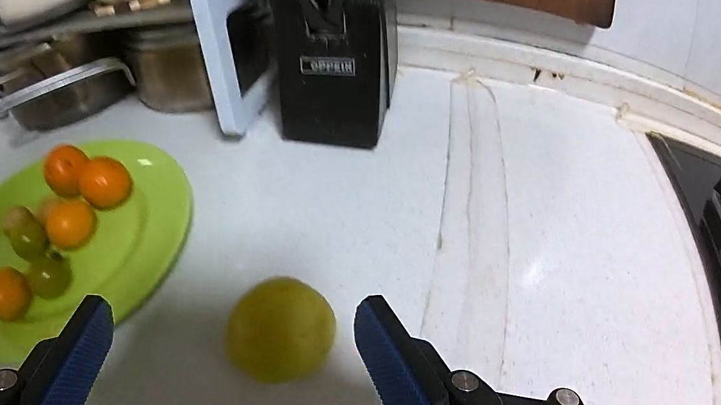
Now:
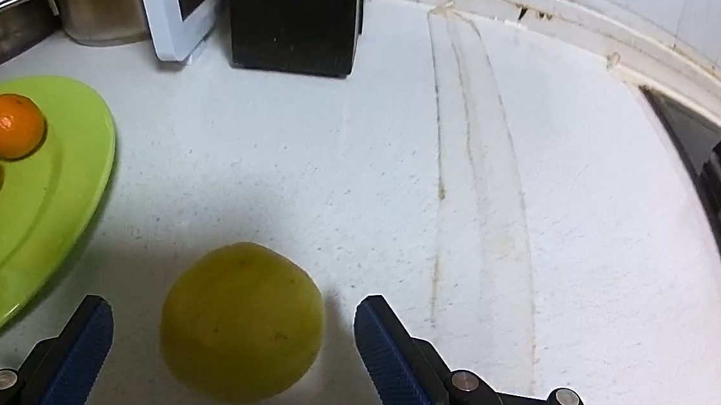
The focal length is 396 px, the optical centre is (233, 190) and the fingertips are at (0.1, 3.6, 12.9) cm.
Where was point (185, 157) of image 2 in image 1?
[243, 213]
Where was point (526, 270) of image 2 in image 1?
[502, 303]
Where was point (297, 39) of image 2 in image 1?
[332, 119]
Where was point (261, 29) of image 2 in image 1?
[304, 110]
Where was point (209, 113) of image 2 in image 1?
[263, 177]
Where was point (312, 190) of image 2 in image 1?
[339, 241]
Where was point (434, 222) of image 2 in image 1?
[430, 267]
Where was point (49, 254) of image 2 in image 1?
[139, 283]
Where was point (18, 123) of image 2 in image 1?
[112, 181]
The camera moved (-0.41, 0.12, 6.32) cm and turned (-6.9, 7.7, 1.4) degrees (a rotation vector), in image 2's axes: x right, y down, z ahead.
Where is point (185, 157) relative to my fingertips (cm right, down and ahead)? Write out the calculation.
In image 1: (243, 213)
Lens distortion: small
With the camera's turn undone = (243, 213) rotated by (6.9, -7.7, -1.4) degrees = (190, 166)
Disparity in y = 166 - 157 = 9 px, too small to triangulate
Depth ≈ 20.8 cm
Right of the camera = (x - centre x) × depth / focal length = (185 - 233) × 20.8 / 396 = -2.5 cm
Down from the camera = (y - centre y) × depth / focal length = (157 - 190) × 20.8 / 396 = -1.7 cm
From the fingertips = (right, down, depth) - fingertips = (-2.5, -1.7, 20.8) - (0.1, 3.6, 12.9) = (-2.6, -5.3, 7.9) cm
Would the fingertips close on that exact spot? no
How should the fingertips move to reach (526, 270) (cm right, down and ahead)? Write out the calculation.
In image 1: (502, 303)
Lens distortion: large, but it mostly cancels out here
With the camera's turn undone = (502, 303) rotated by (6.9, -7.7, -1.4) degrees = (427, 241)
Disparity in x = 427 - 526 = -99 px
Pixels from centre = 427 - 233 = 194 px
Depth = (focal length × move right - pixels from centre × move ahead) / disparity = (396 × (-0.41) - 194 × 6.32) / (-99) = (-162.36 - 1226.08) / (-99) = -1388.44 / (-99) = 14.0 cm
Right of the camera ≈ 13.2 cm
Down from the camera ≈ 3.6 cm
From the fingertips = (right, down, depth) - fingertips = (13.2, 3.6, 14.0) - (0.1, 3.6, 12.9) = (13.1, 0.0, 1.1) cm
Would the fingertips close on that exact spot? no
